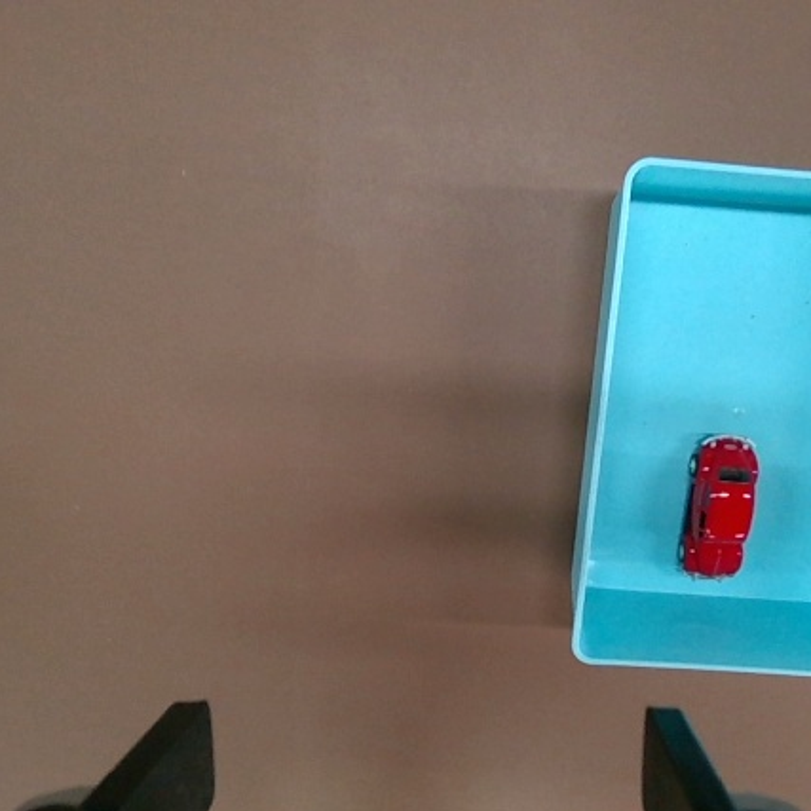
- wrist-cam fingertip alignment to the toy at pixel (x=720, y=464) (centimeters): 18.4 right / 1.4 up
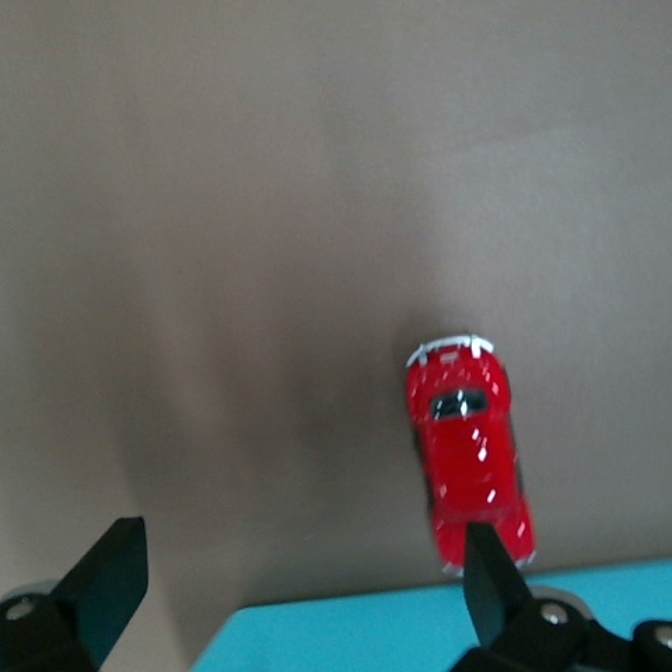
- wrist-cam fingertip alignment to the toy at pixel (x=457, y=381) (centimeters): 6.0 right / 3.2 up
